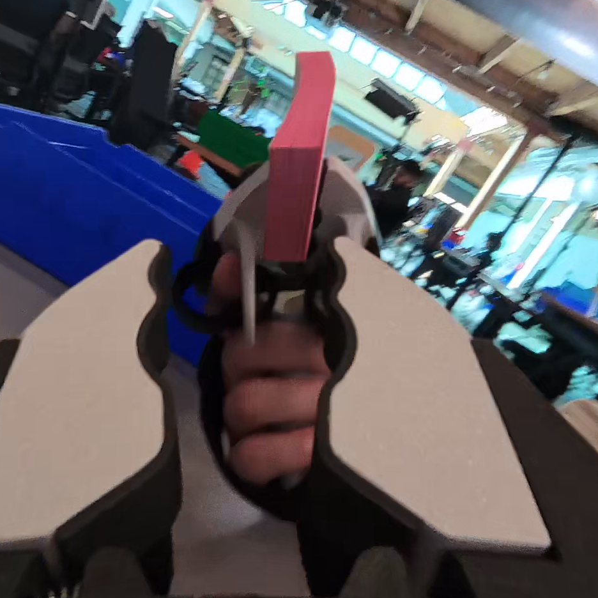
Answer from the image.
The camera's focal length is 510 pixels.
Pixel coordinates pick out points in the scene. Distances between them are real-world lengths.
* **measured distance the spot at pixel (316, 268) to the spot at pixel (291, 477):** 9.0 cm
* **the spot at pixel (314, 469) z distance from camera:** 7.7 cm
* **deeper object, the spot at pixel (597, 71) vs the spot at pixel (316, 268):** the spot at pixel (597, 71)
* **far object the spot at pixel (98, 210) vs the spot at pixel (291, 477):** the spot at pixel (98, 210)
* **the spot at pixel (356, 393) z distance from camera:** 8.3 cm
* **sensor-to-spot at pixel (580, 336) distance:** 249.1 cm
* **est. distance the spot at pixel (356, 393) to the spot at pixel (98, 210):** 36.8 cm
